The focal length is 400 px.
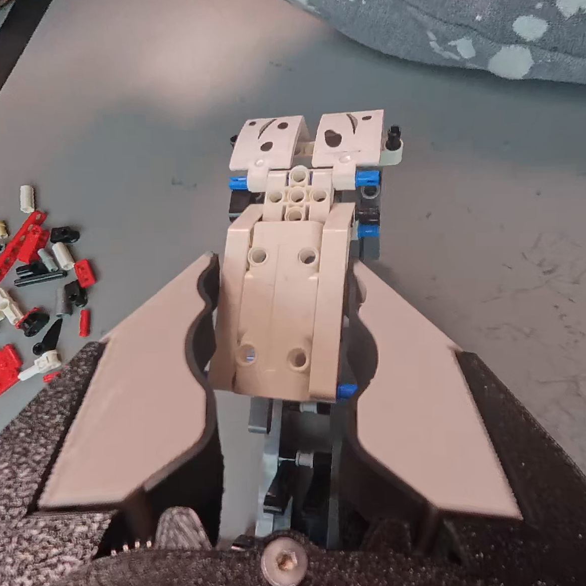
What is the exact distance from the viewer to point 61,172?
26.2 centimetres

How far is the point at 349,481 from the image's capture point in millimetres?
76

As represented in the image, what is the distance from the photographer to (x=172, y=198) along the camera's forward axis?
9.71 inches

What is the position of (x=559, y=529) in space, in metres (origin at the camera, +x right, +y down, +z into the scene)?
(0.039, 0.035, 0.060)

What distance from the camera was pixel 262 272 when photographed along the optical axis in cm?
12.7

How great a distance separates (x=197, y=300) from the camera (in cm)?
10.9

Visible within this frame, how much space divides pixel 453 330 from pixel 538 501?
0.148m

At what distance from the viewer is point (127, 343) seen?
0.092 m

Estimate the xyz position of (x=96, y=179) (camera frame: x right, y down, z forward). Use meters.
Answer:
(-0.126, -0.073, 0.257)

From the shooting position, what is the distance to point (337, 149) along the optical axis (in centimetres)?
13.9

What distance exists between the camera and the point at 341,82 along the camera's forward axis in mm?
258

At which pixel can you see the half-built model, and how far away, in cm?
(288,289), 12.4 cm

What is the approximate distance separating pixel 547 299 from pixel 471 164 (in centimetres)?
8.4
